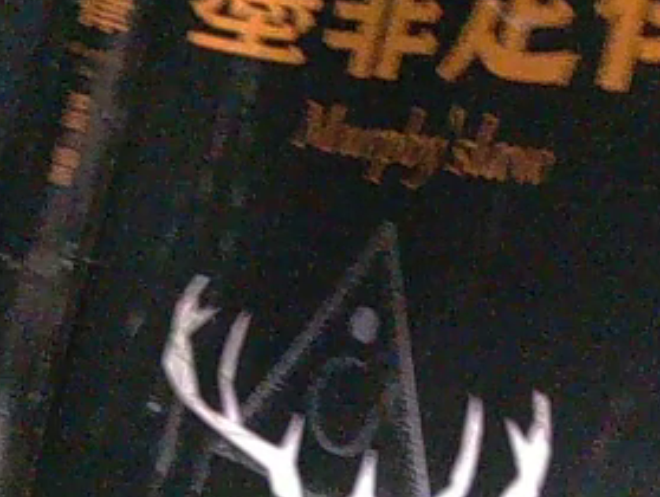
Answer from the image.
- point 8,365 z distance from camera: 20.6 cm.
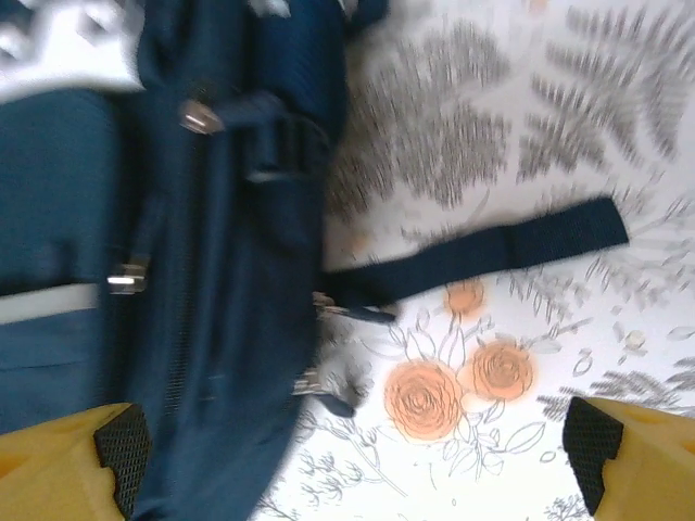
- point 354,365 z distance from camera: 23.0 cm.
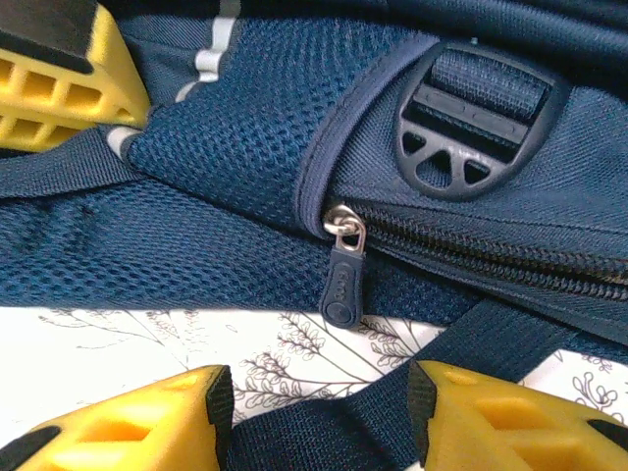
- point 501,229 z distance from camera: 9.2 cm.
